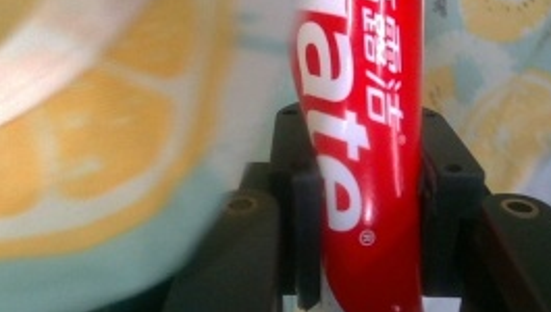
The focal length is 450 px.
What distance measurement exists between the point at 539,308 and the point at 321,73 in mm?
52

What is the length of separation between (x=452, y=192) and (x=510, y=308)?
2.4 centimetres

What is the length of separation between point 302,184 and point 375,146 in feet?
0.049

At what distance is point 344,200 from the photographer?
0.272 feet

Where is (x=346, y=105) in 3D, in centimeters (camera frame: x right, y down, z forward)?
(1.3, -0.9, 8.1)

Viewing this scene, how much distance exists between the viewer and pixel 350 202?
83mm

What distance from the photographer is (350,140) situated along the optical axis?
0.082 metres

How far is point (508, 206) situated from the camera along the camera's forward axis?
0.076m

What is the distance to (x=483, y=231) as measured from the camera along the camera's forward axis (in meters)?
0.074

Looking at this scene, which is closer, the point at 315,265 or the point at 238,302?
the point at 238,302

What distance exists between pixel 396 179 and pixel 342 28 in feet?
0.096

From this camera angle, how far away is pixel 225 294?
0.062 meters

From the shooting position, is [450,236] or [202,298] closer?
[202,298]

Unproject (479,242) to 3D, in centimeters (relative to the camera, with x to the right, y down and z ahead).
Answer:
(3.6, 1.5, 7.6)

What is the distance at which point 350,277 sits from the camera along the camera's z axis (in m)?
0.084

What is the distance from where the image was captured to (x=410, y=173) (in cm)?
8.5

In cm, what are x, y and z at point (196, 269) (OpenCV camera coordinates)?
(-1.1, 1.7, 6.7)

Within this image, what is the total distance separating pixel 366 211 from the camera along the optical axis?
3.24 inches

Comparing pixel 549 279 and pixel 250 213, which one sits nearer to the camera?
pixel 549 279

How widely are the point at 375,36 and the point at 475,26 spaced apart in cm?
16.5
